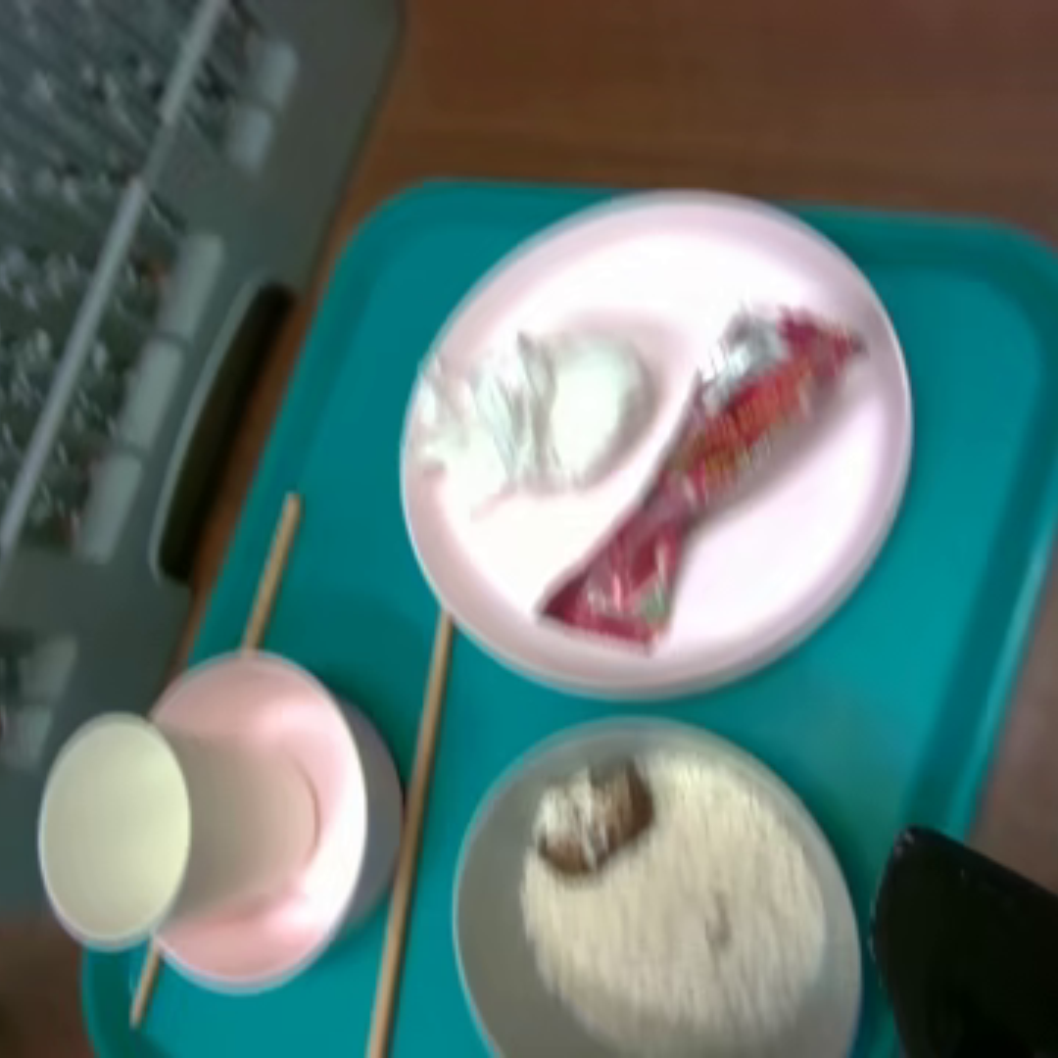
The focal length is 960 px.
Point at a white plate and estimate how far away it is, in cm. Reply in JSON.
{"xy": [653, 263], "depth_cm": 36.4}
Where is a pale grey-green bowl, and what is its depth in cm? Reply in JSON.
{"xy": [512, 988], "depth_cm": 31.2}
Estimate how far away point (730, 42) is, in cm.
38.5
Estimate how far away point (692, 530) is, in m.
0.34
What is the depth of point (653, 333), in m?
0.36
